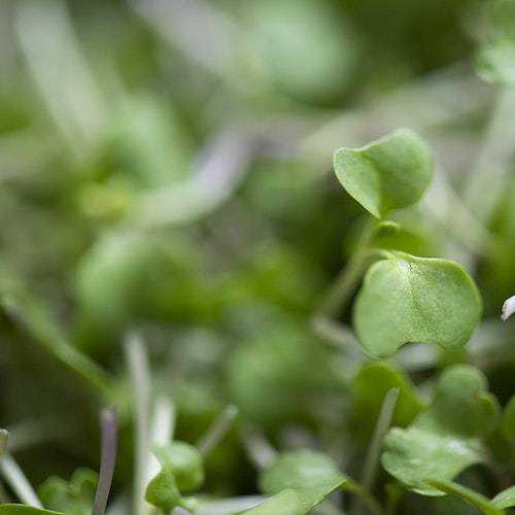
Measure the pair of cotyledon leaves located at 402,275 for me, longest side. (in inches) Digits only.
0.7
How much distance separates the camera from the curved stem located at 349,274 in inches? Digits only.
5.1
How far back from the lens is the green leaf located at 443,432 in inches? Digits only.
4.8
